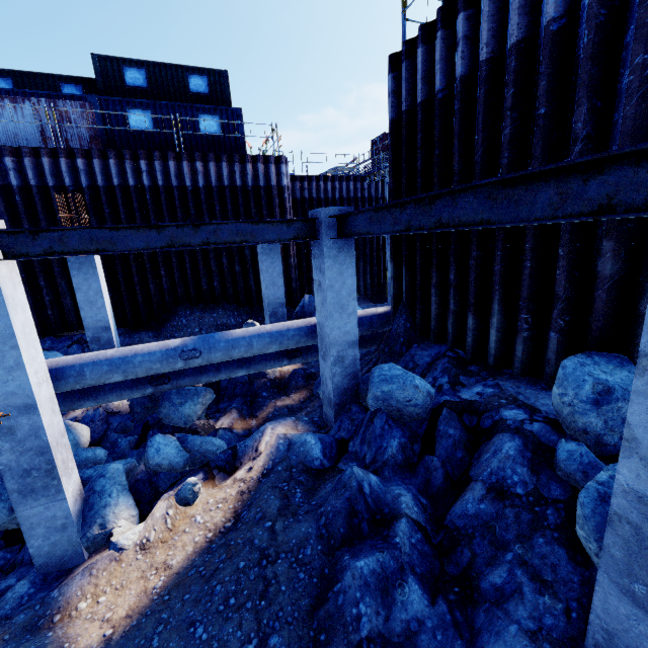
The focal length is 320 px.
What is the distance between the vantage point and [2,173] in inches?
432

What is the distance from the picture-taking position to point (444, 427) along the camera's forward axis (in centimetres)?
454

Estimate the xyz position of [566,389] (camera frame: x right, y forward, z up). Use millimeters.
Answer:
(2802, 3744, -755)

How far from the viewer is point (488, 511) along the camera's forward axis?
346 centimetres

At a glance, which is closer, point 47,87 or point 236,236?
point 236,236

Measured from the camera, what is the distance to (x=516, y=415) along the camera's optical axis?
4.11 metres

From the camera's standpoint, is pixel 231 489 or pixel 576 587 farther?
pixel 231 489

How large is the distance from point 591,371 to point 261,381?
307 inches

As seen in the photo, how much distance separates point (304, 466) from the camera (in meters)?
5.21

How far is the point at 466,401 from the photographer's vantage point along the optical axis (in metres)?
4.78

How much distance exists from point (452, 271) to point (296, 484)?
4.66m

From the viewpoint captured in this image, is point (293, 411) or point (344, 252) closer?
point (344, 252)

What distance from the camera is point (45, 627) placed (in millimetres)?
4078

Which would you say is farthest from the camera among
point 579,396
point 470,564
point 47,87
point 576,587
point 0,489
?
point 47,87

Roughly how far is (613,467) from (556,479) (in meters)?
0.74

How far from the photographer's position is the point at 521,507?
3330 millimetres

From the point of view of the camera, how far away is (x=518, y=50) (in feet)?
14.7

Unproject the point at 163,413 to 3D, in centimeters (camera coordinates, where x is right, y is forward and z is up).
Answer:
(-387, 782, -216)

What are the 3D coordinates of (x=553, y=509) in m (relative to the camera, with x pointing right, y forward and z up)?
(2.26, 3.20, -1.83)

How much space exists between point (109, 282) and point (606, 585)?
15.1 m

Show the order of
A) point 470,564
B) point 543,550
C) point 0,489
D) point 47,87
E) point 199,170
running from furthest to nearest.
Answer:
point 47,87 > point 199,170 > point 0,489 > point 470,564 > point 543,550

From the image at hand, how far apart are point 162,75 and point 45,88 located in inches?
237

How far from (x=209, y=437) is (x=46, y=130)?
1471 cm
